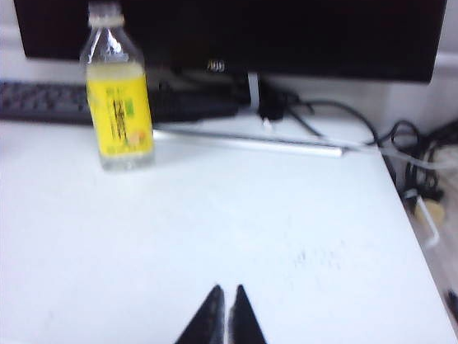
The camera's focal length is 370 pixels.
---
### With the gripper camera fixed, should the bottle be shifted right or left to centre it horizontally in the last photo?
right

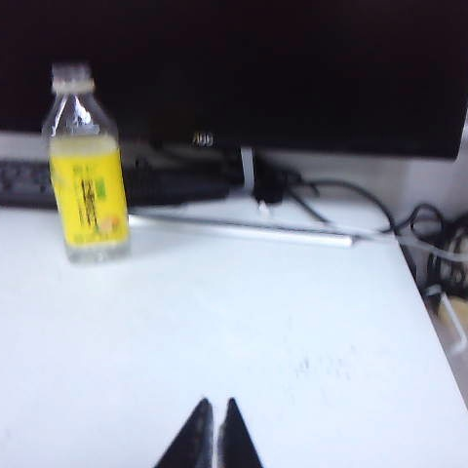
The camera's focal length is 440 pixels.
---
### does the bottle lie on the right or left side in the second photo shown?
left

